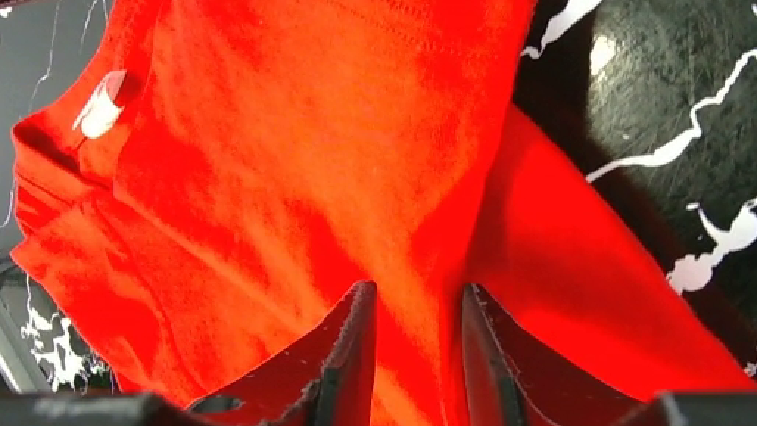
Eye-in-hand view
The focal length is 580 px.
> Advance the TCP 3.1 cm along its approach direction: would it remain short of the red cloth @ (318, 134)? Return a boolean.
true
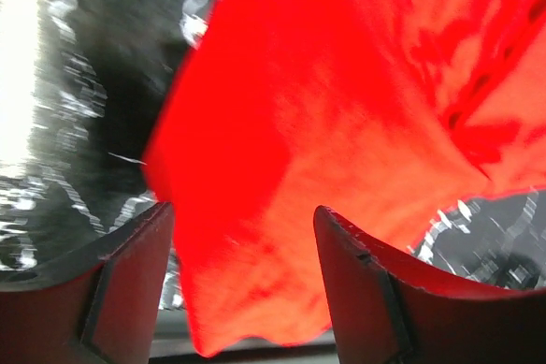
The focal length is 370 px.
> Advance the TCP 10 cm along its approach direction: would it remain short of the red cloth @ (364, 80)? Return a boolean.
false
